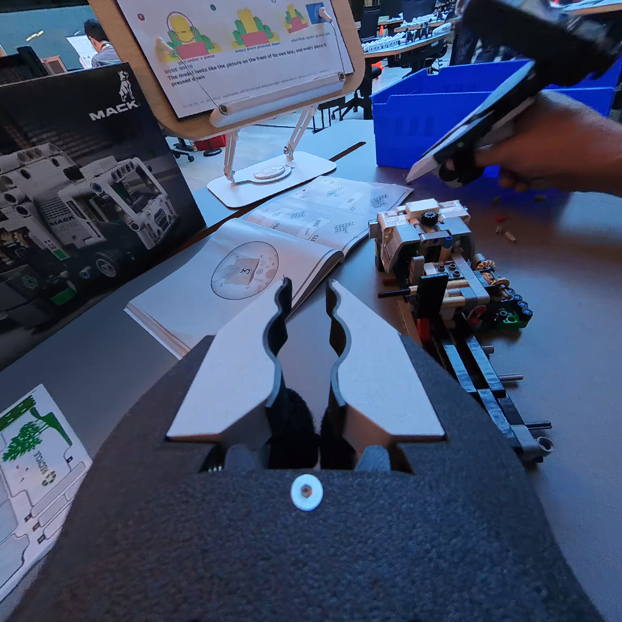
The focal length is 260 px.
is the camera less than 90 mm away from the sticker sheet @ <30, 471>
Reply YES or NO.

NO.

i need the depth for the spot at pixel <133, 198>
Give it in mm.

About 314 mm.

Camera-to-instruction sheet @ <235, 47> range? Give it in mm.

About 334 mm.

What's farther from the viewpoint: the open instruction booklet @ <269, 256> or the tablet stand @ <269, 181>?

The tablet stand.

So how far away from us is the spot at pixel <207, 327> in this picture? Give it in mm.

About 258 mm.

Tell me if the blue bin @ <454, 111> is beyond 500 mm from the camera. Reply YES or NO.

NO.

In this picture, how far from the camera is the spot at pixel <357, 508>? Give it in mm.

About 48 mm.

